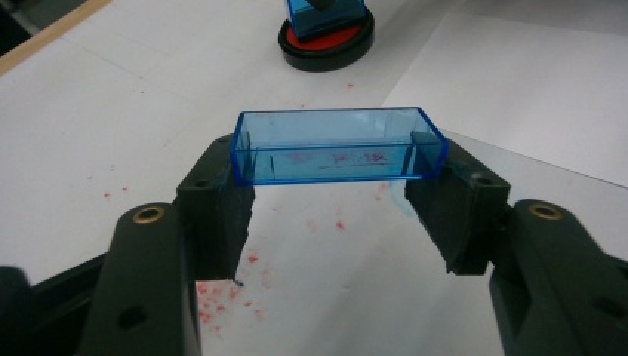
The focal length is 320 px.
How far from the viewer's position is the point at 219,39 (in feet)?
0.883

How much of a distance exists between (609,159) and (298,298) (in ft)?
0.522

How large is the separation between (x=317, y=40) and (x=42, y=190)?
0.688 ft

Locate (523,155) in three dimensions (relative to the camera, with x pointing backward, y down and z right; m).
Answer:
(-0.160, -0.012, 0.105)

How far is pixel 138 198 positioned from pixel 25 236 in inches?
2.84

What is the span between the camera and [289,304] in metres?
0.142

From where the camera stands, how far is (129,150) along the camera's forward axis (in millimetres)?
216

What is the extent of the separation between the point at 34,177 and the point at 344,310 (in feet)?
0.750

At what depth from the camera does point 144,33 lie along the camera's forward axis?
30.0cm

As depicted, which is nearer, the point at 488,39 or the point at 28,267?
the point at 28,267

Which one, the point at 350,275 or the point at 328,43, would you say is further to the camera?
the point at 328,43

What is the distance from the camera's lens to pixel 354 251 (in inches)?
5.90

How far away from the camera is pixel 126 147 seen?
0.715 feet

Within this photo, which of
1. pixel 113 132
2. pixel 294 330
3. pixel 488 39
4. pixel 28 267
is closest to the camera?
pixel 294 330

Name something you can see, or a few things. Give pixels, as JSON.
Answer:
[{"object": "clear blue plastic stamp cap", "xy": [339, 146]}]

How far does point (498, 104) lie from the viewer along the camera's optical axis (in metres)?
0.179

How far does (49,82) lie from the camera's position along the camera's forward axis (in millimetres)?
285

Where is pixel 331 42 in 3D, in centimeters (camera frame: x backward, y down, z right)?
(-21.8, -9.2, 1.1)
